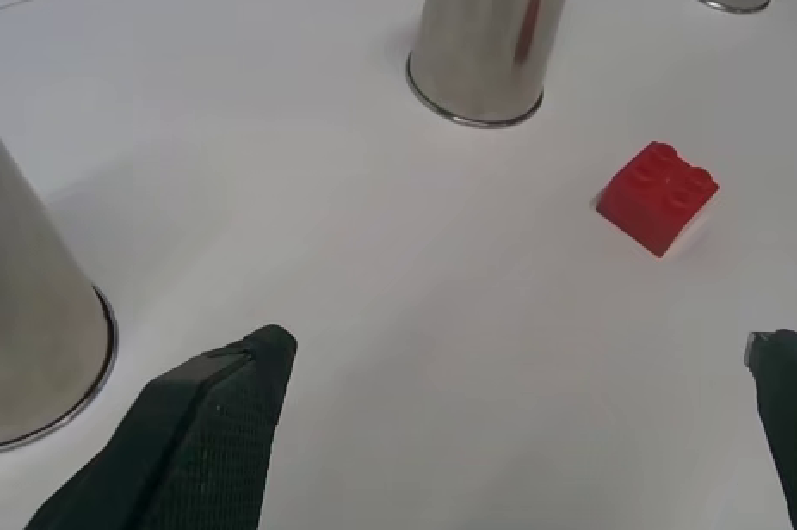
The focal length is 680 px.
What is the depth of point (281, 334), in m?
0.100
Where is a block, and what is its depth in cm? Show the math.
Position in the image: (658, 198)
Edges: (625, 230), (684, 163)
Size in pixels = sqrt((684 - 625)**2 + (230 - 163)**2) = 89 px
Actual size ~ 3.3 cm
Depth = focal length * actual size / size in pixels = 680 * 3.3 / 89 = 25.2 cm
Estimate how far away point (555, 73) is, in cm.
30.7
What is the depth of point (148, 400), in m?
0.073
